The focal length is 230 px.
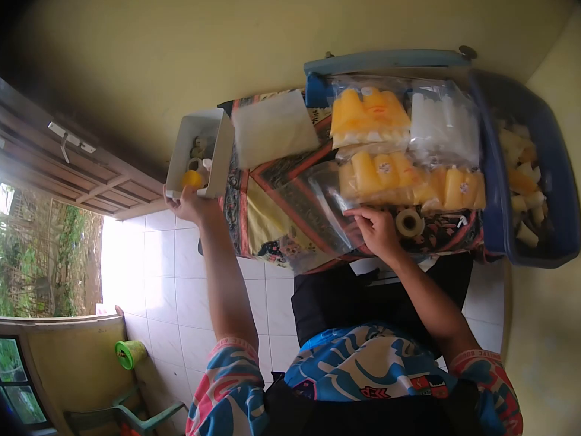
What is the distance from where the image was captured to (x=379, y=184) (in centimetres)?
43.6

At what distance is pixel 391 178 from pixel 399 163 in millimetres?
38

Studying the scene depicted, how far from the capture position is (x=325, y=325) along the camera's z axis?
0.542m

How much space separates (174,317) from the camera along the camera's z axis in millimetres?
1210

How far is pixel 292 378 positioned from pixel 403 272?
0.275 metres

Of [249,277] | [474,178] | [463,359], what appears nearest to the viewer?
[463,359]

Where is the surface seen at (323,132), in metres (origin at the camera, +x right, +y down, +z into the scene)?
(0.077, -0.210, 0.528)

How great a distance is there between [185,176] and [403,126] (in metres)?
0.481

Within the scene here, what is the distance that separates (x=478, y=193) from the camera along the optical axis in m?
0.392

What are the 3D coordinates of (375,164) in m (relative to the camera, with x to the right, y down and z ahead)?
(0.174, -0.111, 0.442)

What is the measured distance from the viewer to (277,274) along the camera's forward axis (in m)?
1.169

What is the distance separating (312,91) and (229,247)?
0.402 m

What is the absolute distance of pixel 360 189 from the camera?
44.8 cm

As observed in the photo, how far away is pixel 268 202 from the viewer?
0.514 meters

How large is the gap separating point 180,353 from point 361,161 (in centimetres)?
148.6

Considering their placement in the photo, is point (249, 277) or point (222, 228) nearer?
point (222, 228)

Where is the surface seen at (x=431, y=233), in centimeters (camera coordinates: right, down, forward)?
(30.7, 3.4, 43.0)

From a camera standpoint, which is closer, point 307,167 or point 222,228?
point 222,228

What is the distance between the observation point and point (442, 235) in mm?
428

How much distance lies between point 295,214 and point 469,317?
1.172 m

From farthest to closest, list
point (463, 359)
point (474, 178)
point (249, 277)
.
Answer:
point (249, 277) → point (474, 178) → point (463, 359)

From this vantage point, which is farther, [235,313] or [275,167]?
[275,167]

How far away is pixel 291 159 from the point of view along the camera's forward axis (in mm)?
530
